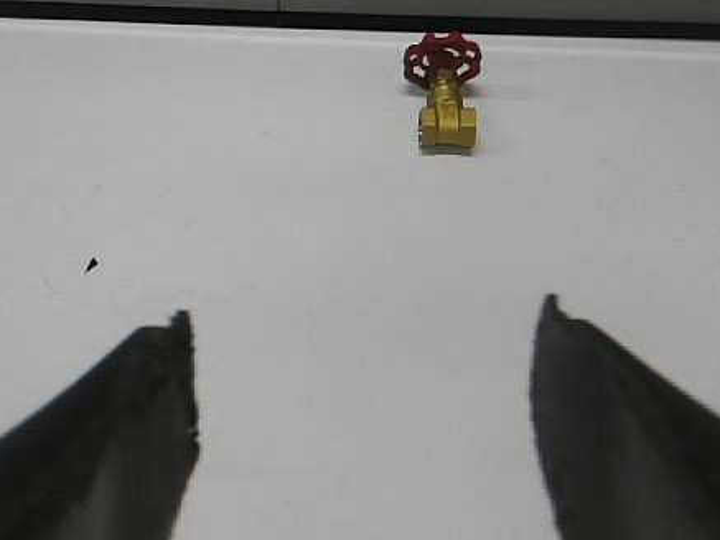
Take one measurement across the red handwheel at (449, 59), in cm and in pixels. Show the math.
True span ≈ 5.0 cm
Opposite edges: (403, 62), (481, 57)
Apparent span = √((481 − 403)² + (62 − 57)²) = 78 px
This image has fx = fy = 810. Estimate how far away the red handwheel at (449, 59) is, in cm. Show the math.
Distance = focal length × true span / apparent span = 810 × 5.0 / 78 = 51.9 cm
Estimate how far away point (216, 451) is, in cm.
35.9
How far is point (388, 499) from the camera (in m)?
0.347
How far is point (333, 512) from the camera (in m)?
0.342
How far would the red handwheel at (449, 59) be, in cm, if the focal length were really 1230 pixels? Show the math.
Distance = focal length × true span / apparent span = 1230 × 5.0 / 78 = 78.8 cm
